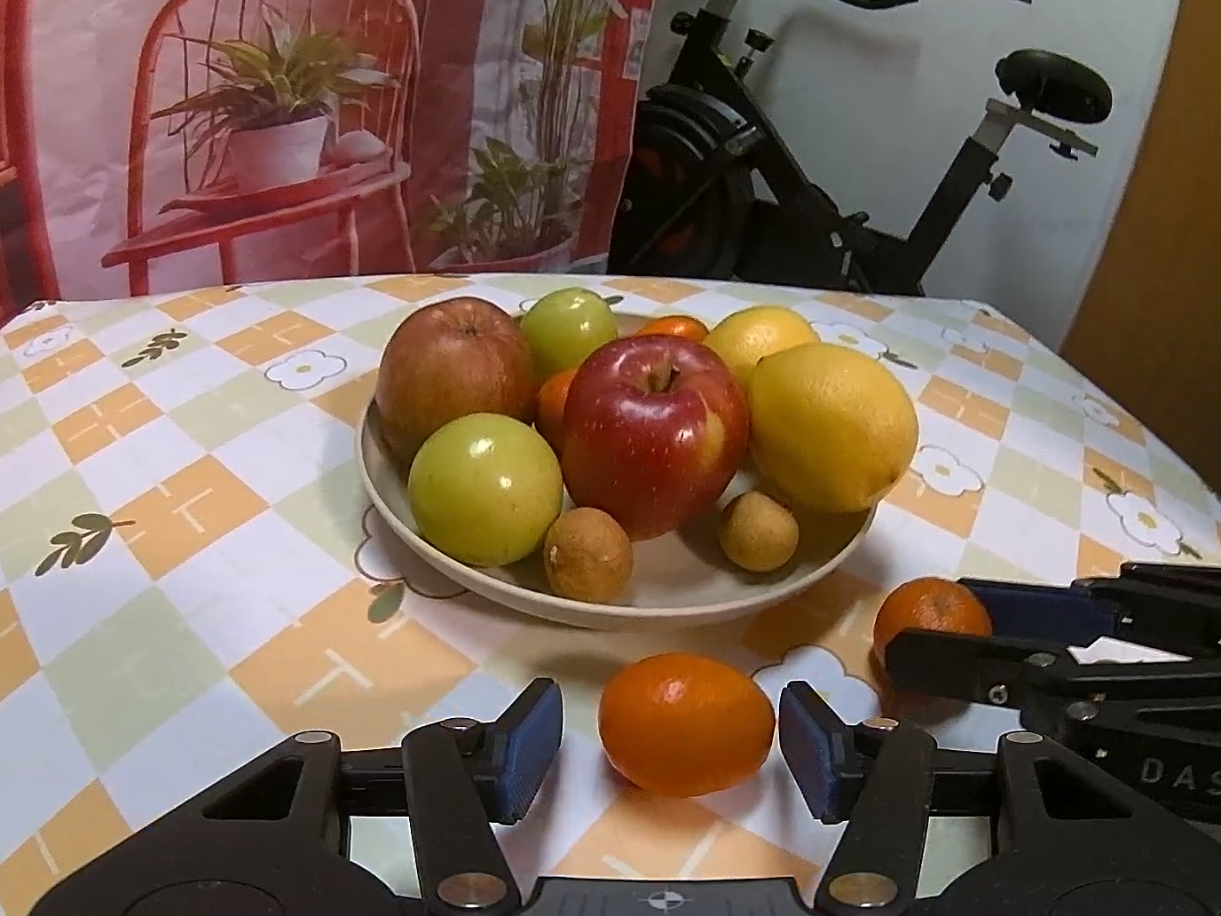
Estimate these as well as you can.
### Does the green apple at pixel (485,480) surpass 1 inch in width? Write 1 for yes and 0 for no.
1

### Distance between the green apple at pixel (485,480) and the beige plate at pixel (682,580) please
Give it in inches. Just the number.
3.0

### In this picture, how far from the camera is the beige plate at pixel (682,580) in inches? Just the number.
8.8

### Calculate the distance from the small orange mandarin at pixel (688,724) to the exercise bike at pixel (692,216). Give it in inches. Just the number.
51.1

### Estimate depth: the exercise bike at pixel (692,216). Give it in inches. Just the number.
48.8

